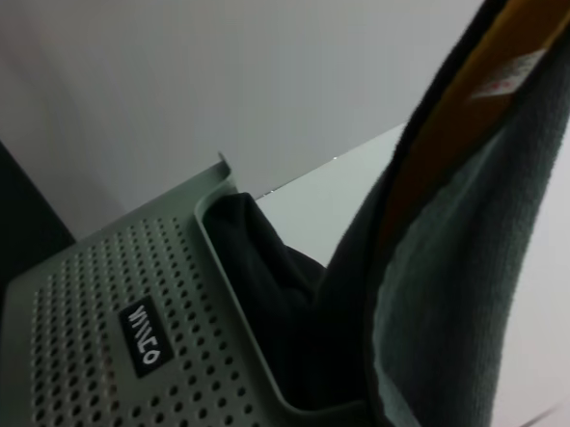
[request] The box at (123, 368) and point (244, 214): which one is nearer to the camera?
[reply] The box at (123, 368)
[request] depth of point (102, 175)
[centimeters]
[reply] 61.8 cm
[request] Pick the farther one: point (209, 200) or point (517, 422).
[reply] Point (517, 422)
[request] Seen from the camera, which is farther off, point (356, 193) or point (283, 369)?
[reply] Point (356, 193)
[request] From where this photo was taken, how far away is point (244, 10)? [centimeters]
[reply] 60.6 cm
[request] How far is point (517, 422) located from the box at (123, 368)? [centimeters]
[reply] 35.0 cm
